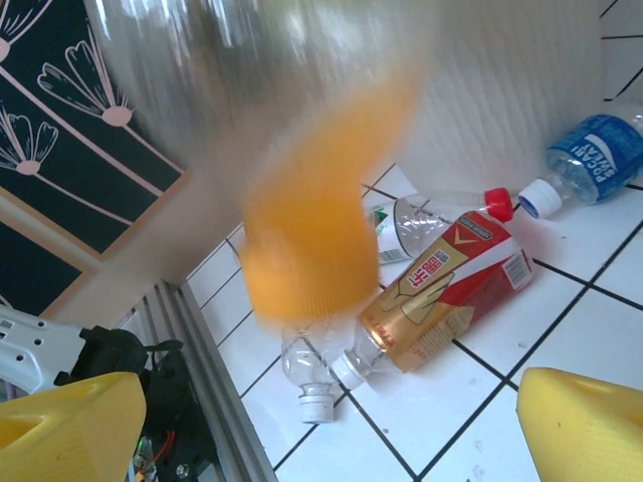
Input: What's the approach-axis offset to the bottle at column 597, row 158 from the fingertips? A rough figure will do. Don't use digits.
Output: twenty-four centimetres
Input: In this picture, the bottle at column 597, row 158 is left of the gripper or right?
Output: right
